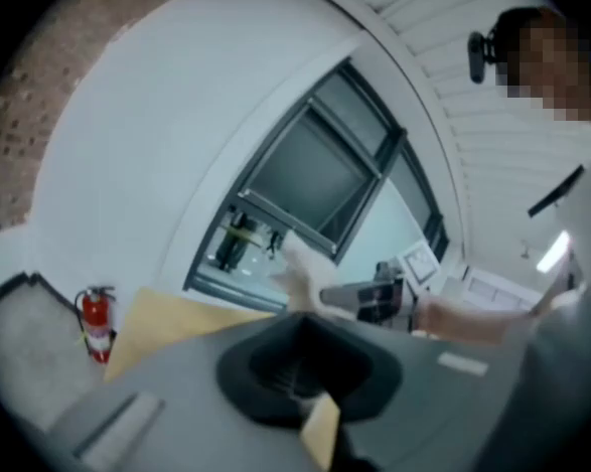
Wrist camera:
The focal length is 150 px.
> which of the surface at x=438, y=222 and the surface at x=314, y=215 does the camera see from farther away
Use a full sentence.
Ranking the surface at x=438, y=222 and the surface at x=314, y=215 by depth, the farther comes out as the surface at x=438, y=222.
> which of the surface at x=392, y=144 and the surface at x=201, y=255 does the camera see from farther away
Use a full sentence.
Ranking the surface at x=392, y=144 and the surface at x=201, y=255 by depth, the farther comes out as the surface at x=392, y=144.
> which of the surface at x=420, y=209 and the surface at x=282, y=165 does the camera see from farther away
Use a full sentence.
Ranking the surface at x=420, y=209 and the surface at x=282, y=165 by depth, the farther comes out as the surface at x=420, y=209.
